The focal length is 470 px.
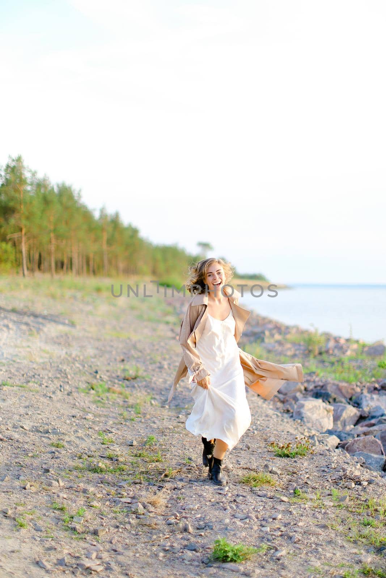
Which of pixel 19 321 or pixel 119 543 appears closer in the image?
pixel 119 543

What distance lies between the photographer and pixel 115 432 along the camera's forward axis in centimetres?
575

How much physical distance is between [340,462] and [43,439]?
3.24 m

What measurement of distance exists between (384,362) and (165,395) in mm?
6591

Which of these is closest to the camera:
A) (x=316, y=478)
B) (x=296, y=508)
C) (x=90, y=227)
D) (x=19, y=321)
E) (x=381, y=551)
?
(x=381, y=551)

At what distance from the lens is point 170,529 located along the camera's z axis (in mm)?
3562

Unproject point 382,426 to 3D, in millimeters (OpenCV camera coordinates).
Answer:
(2692, 1951, 6648)

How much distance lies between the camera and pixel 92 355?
33.3 feet

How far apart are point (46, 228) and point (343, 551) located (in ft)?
101

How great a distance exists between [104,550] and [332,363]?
34.6ft

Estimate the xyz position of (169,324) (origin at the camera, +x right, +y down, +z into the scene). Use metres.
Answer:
(-0.95, 1.44, 18.98)

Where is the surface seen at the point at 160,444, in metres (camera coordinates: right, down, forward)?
(-0.37, 1.80, 5.41)

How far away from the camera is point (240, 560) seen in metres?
3.12

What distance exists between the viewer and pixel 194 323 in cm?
437

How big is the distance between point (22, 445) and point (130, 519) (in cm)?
175

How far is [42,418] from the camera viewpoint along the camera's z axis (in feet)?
18.8

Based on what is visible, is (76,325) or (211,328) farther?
(76,325)

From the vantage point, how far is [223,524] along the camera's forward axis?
361cm

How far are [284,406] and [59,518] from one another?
5375mm

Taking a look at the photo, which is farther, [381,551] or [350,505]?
[350,505]

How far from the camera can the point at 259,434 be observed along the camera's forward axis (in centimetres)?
605

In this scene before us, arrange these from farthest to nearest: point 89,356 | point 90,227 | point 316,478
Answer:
point 90,227, point 89,356, point 316,478

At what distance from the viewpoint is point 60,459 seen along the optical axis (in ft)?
15.4
